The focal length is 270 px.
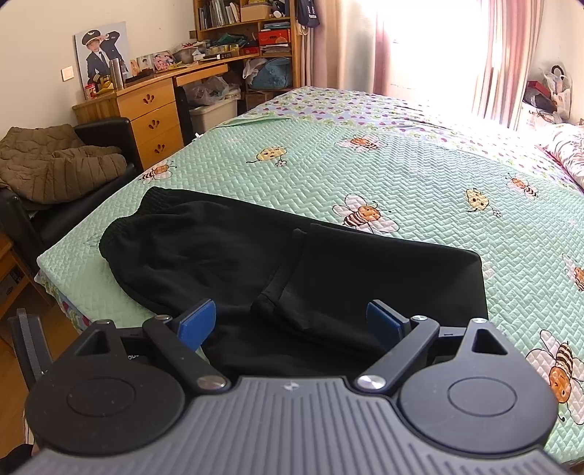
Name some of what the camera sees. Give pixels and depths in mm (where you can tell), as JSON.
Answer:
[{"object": "brown jacket", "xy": [55, 164]}, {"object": "cuffs", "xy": [281, 292], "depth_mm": 355}, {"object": "elastic waistband", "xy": [146, 205], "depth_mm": 479}, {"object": "trousers", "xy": [365, 278], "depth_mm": 371}, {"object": "pillow", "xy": [566, 150]}]

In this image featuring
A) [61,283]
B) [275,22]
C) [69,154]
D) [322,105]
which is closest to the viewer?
[61,283]

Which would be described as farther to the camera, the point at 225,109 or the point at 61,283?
the point at 225,109

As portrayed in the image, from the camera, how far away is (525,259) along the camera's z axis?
0.418 metres

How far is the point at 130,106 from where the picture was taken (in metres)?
1.105

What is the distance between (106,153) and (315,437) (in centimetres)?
131.8

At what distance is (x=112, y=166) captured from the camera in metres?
0.956

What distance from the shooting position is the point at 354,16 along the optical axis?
1701 millimetres

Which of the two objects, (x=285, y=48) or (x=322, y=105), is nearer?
(x=322, y=105)

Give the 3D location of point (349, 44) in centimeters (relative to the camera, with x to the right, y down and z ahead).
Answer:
(48.8, -164.1, 186.2)

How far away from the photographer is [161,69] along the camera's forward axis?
1647 mm

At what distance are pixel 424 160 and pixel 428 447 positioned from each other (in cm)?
85.0

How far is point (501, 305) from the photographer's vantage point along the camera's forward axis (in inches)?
13.50

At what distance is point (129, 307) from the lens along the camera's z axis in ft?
1.193

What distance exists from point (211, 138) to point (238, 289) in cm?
67.1

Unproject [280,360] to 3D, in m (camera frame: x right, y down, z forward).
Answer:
(-0.014, 0.139, 0.288)

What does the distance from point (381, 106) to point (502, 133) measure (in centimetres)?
73.6

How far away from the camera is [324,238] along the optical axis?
1.361ft
